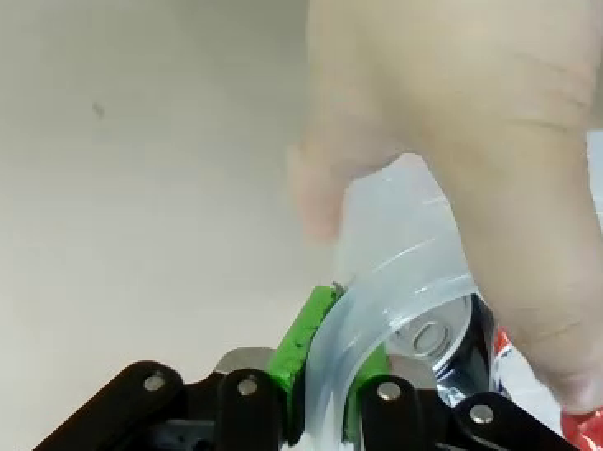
Seen from the camera, the surface at (126, 270) lies at a depth of 386 mm.
Of the surface at (186, 18) and the surface at (152, 297), the one nearer the lens is the surface at (186, 18).
The estimated distance from the surface at (211, 302) to the surface at (99, 147) is 133 mm.
